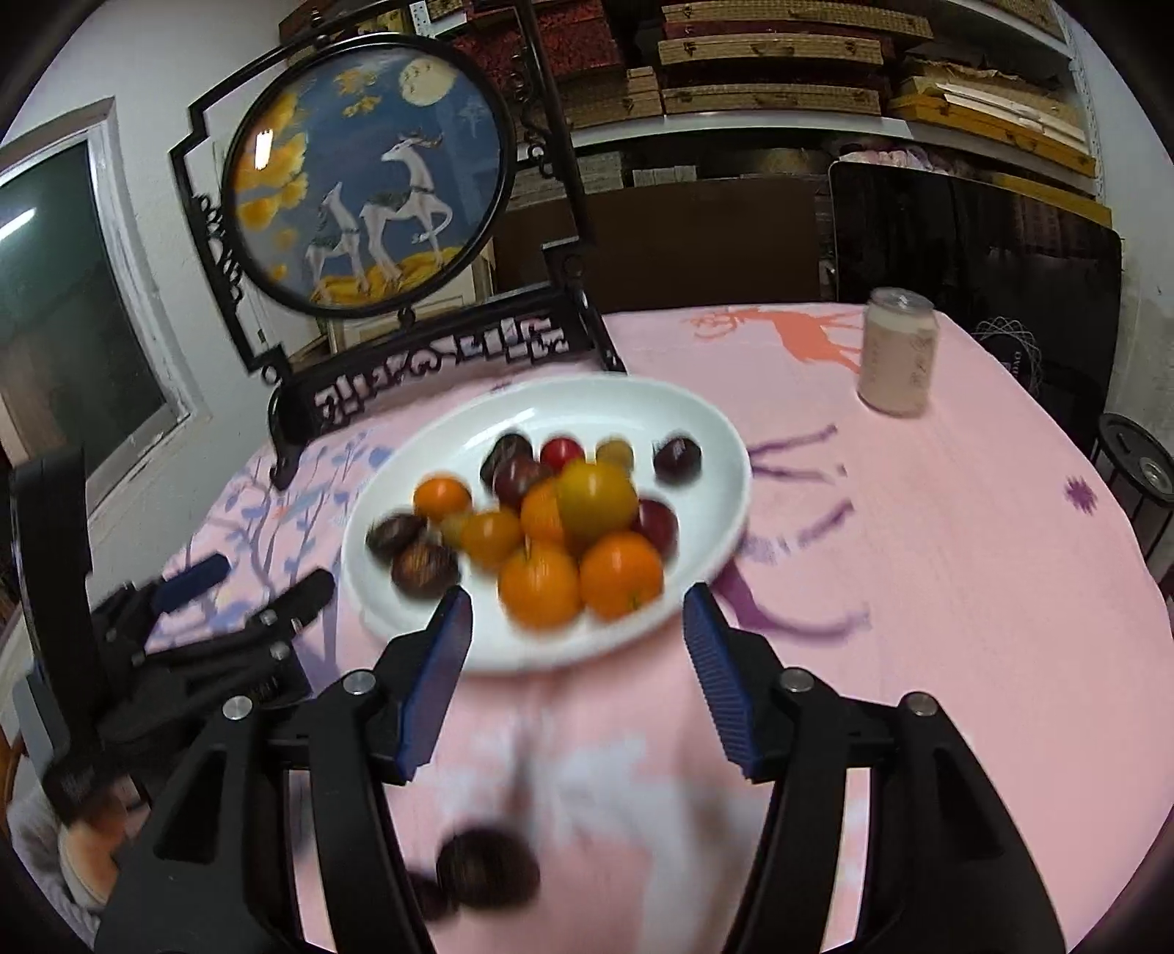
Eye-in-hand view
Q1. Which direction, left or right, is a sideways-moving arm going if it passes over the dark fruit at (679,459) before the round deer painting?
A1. left

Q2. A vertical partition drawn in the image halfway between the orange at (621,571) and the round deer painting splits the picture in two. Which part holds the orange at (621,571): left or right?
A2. right

